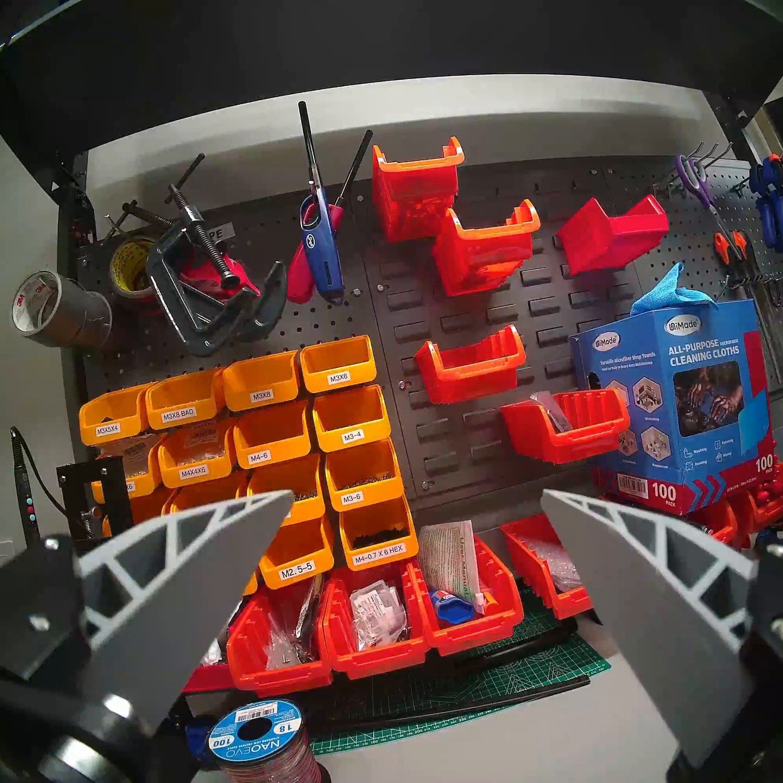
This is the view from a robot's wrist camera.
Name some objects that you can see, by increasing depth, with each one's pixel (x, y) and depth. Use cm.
1. red plastic bin: [249, 635]; 38.9 cm
2. red plastic bin: [336, 615]; 39.7 cm
3. blue cleaning cloths box: [691, 379]; 40.8 cm
4. red plastic bin: [535, 570]; 41.8 cm
5. red plastic bin: [489, 366]; 42.0 cm
6. green cutting mat: [414, 688]; 44.3 cm
7. red plastic bin: [468, 261]; 45.1 cm
8. red plastic bin: [412, 199]; 46.2 cm
9. yellow plastic bin: [297, 553]; 46.5 cm
10. red plastic bin: [597, 417]; 47.3 cm
11. yellow plastic bin: [260, 381]; 48.3 cm
12. yellow plastic bin: [300, 475]; 48.8 cm
13. yellow plastic bin: [280, 433]; 48.8 cm
14. yellow plastic bin: [177, 401]; 49.2 cm
15. yellow plastic bin: [120, 414]; 50.1 cm
16. yellow plastic bin: [361, 476]; 50.3 cm
17. yellow plastic bin: [395, 514]; 50.4 cm
18. yellow plastic bin: [346, 419]; 51.1 cm
19. red plastic bin: [591, 239]; 53.2 cm
20. yellow plastic bin: [338, 364]; 54.7 cm

